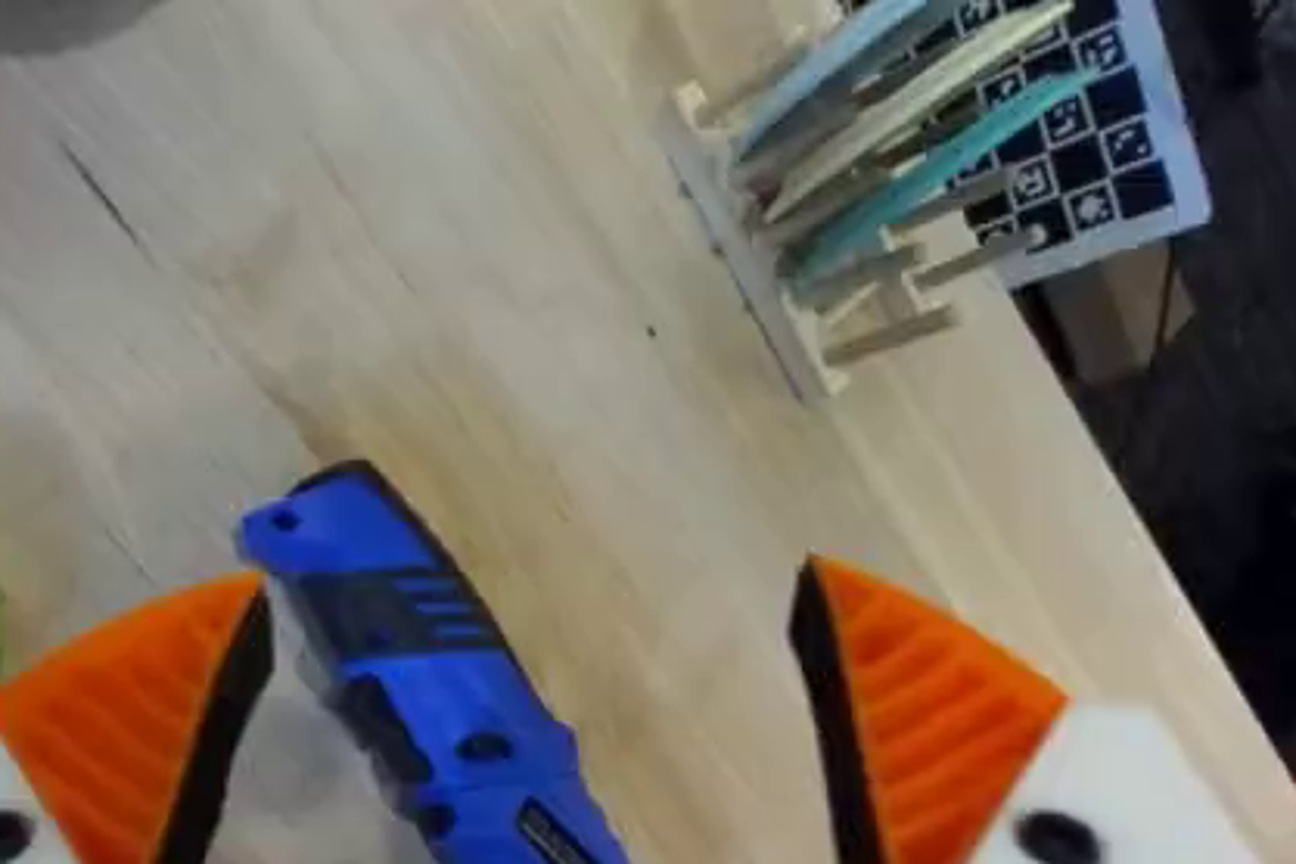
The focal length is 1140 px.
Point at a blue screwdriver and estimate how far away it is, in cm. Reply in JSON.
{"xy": [461, 735], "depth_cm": 30.7}
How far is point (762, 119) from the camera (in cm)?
37.2
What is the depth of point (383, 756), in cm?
31.7
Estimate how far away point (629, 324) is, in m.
0.41
